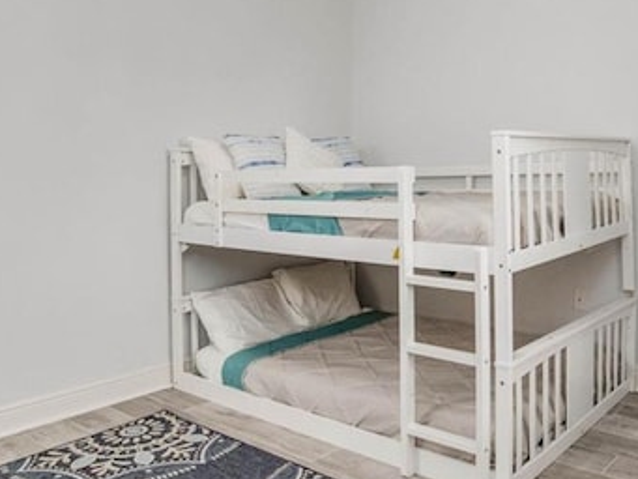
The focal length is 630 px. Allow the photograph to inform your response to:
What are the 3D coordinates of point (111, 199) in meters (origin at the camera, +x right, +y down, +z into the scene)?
(-0.90, -0.19, 2.92)

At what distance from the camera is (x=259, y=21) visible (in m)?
3.37

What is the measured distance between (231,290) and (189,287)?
0.64 feet

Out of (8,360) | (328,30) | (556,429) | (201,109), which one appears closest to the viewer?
(556,429)

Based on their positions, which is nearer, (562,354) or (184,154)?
(562,354)

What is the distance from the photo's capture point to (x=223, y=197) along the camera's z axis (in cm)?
286

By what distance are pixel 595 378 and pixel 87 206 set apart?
2250 millimetres

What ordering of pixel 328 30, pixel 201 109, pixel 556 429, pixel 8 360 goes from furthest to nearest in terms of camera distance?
pixel 328 30 → pixel 201 109 → pixel 8 360 → pixel 556 429

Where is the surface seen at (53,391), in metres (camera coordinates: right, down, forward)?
(-1.06, 0.60, 2.81)

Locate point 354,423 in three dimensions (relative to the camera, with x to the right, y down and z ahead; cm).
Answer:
(14, 67, 240)

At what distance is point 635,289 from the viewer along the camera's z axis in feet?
8.98

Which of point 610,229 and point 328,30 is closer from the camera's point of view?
point 610,229

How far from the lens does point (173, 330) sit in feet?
10.4

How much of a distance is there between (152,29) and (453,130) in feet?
5.29

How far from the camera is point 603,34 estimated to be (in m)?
2.72

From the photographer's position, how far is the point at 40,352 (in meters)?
2.77

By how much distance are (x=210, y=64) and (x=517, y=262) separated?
194 cm

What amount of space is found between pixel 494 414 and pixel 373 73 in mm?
2377

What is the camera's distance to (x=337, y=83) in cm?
384

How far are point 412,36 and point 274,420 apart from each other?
2.21m

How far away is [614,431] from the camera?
239cm

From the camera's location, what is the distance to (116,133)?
2.90 metres

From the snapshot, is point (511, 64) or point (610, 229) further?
point (511, 64)
